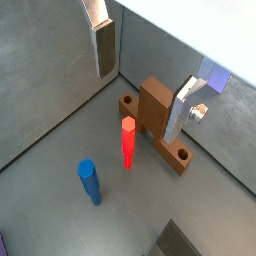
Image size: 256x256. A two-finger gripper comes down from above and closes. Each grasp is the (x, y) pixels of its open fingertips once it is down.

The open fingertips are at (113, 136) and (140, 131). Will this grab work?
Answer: Yes

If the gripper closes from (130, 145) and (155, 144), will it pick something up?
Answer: No

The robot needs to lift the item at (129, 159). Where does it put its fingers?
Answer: [[116, 138], [140, 140]]

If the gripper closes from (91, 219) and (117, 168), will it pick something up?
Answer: No

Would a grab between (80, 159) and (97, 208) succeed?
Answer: Yes

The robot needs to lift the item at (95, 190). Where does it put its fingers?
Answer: [[75, 189], [104, 172]]

